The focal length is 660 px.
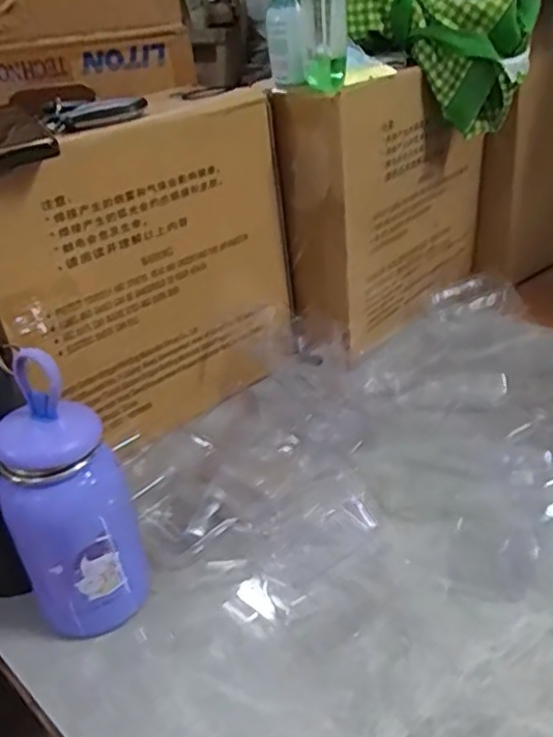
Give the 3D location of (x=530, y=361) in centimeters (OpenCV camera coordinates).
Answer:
(25.3, -0.7, 64.7)

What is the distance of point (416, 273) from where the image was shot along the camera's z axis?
74.9cm

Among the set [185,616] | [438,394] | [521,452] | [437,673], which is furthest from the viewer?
[438,394]

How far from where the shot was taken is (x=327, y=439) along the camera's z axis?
0.580 meters

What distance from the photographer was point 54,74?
707mm

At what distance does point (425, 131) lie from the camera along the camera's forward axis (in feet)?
2.183

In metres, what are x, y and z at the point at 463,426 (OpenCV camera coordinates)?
(0.168, 0.053, 0.586)

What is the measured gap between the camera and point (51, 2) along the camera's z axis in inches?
26.90

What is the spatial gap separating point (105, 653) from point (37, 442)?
157 mm

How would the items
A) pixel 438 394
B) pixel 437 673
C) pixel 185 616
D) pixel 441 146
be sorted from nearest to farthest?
pixel 437 673
pixel 185 616
pixel 438 394
pixel 441 146

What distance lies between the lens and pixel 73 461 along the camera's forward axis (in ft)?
1.240

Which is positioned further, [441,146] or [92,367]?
[441,146]

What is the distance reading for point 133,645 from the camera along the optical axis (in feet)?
1.425

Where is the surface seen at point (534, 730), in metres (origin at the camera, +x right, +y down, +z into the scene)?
(0.143, 0.200, 0.357)

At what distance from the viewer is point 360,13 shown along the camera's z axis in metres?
0.639

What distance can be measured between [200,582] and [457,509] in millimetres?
204

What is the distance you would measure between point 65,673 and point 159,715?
7.6 centimetres

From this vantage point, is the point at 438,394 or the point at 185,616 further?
the point at 438,394

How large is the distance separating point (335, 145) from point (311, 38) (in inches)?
3.62

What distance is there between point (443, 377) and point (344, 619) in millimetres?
284

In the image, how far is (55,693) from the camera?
1.361 feet

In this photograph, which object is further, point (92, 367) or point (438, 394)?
point (438, 394)

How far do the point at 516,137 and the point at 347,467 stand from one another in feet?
1.543
